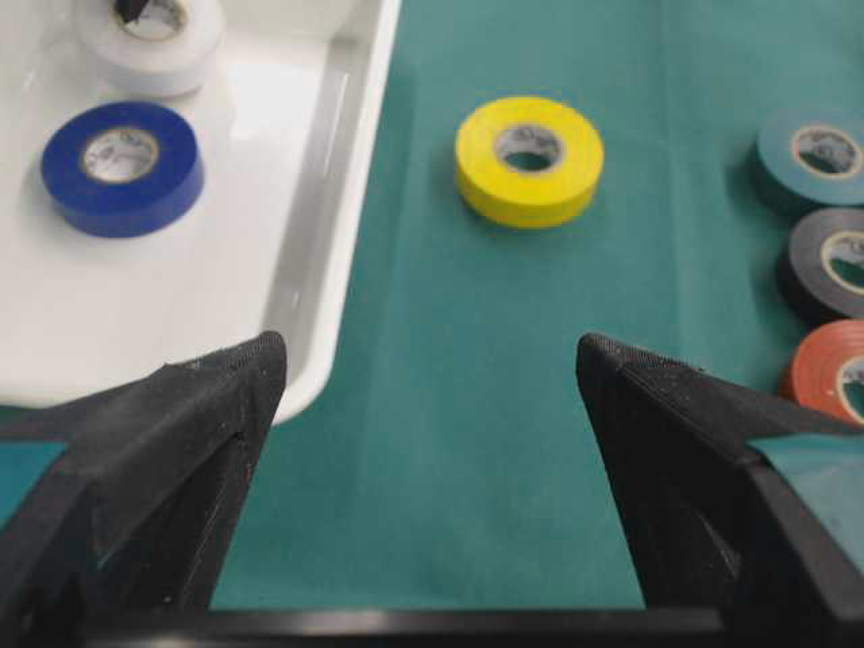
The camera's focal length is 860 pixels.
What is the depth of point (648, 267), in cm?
42.2
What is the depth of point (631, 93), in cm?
48.9
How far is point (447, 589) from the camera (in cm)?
33.5
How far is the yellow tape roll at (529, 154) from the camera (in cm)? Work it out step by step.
Actual size ≈ 7.4 cm
Edges: (456, 162), (602, 162)
Size in pixels = 602 − 456 = 146 px
Distance from the camera = focal length × actual size / size in pixels = 860 × 7.4 / 146 = 43.6 cm
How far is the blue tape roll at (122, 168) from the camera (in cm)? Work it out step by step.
Actual size ≈ 7.3 cm
Edges: (50, 194), (196, 145)
Size in pixels = √((196 − 50)² + (194 − 145)²) = 154 px
Distance from the camera = focal length × actual size / size in pixels = 860 × 7.3 / 154 = 40.8 cm
